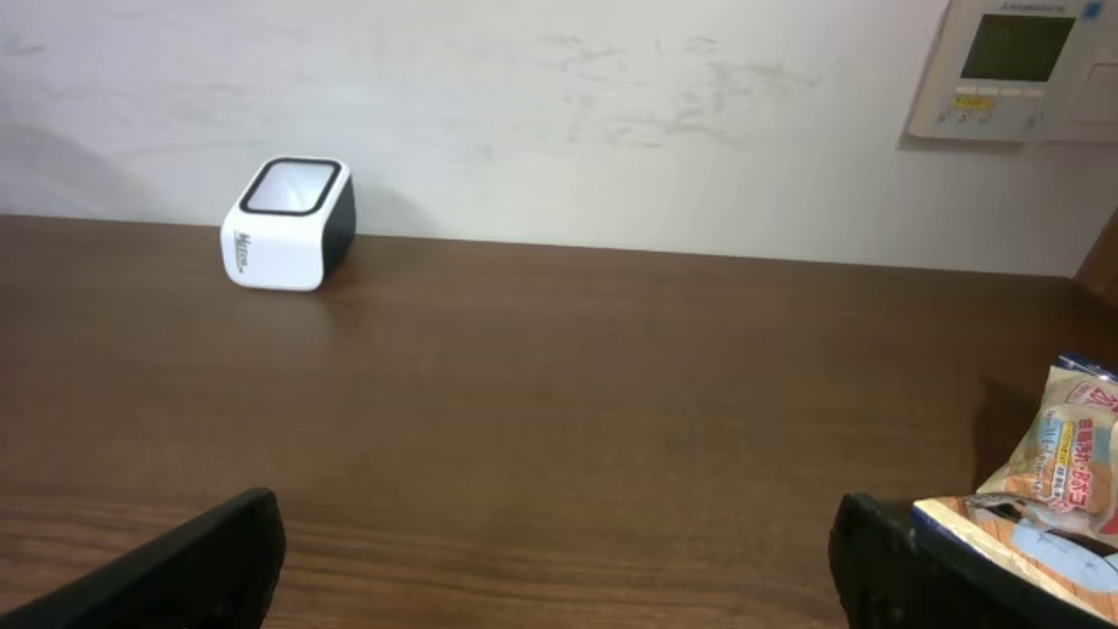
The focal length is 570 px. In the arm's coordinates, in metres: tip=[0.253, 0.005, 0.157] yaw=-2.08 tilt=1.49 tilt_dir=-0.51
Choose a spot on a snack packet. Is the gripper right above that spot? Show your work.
Snack packet: at (1035, 523)
Spot straight below the gripper: below the picture
Offset right in the picture ~ 0.244 m
Offset up in the picture ~ 0.127 m
Picture right, in the arm's axes = (cos(yaw), sin(yaw)) = (cos(-2.08), sin(-2.08)) = (-0.487, -0.873)
Picture up, in the arm's axes = (-sin(yaw), cos(yaw)) = (0.873, -0.487)
Move = offset right * picture right + offset up * picture up = 0.244 * (-0.487, -0.873) + 0.127 * (0.873, -0.487) = (-0.008, -0.275) m
New position = tip + move = (0.253, 0.005) + (-0.008, -0.275) = (0.245, -0.270) m
Distance to move = sqrt((-0.008)**2 + (-0.275)**2) = 0.275 m
Lined up (within 0.02 m)? 0.275 >= 0.02, so no
